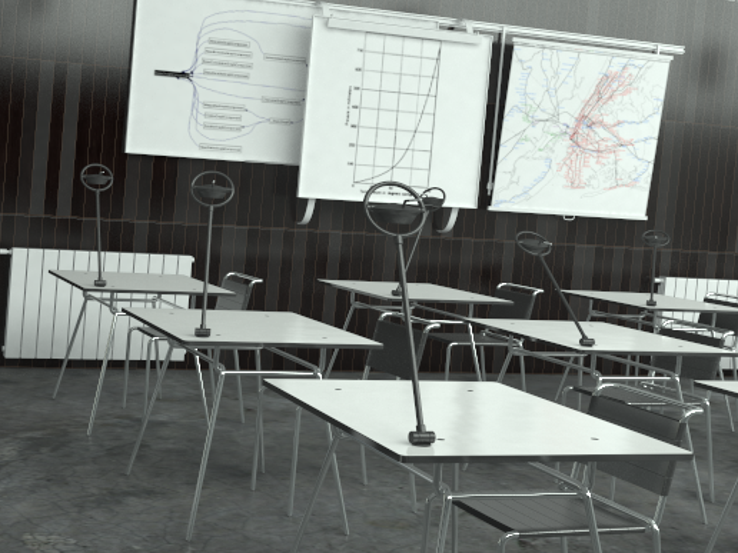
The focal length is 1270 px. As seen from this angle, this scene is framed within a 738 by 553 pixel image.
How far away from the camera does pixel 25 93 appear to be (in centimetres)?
699

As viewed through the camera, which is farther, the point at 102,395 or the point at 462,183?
the point at 462,183

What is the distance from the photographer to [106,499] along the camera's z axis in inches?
177

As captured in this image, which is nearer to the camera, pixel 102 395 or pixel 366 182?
pixel 102 395

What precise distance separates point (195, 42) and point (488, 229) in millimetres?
2279

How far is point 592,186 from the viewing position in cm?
845

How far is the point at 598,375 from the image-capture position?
15.6ft

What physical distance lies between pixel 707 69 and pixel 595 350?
15.8 ft

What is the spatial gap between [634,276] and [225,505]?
4.86m

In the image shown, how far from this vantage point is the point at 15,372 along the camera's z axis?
6995 millimetres

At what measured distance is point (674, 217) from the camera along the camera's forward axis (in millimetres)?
8842

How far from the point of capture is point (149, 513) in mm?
4368

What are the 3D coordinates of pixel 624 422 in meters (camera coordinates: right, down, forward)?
(0.65, 0.37, 3.32)

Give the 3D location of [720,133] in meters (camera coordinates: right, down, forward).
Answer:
(2.42, -0.99, 8.92)

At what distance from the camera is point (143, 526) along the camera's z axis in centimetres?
421

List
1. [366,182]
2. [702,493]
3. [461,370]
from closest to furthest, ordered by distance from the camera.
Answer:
[702,493], [366,182], [461,370]

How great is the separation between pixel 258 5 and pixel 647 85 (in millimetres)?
2703

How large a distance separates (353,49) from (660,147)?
7.99 feet

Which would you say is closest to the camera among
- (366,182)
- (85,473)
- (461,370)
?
(85,473)

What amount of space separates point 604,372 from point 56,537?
542 cm

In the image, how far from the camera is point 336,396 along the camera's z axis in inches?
125

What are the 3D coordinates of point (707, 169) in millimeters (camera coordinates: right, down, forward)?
(2327, -744, 8905)

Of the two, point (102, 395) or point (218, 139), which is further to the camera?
point (218, 139)
